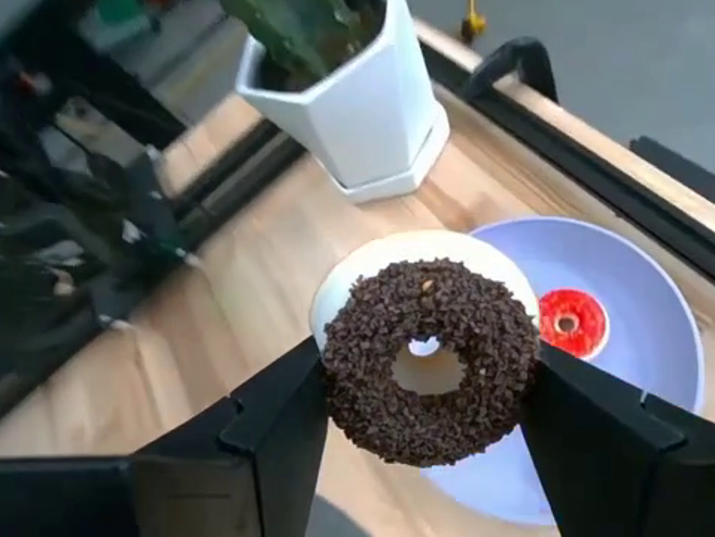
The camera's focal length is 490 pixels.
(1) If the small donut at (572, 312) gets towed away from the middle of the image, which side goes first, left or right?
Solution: right
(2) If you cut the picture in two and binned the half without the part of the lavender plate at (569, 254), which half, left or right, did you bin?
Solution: left
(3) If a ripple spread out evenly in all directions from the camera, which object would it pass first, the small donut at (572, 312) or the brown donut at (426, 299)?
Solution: the brown donut
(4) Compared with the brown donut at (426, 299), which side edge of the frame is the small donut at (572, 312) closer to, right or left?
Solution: right
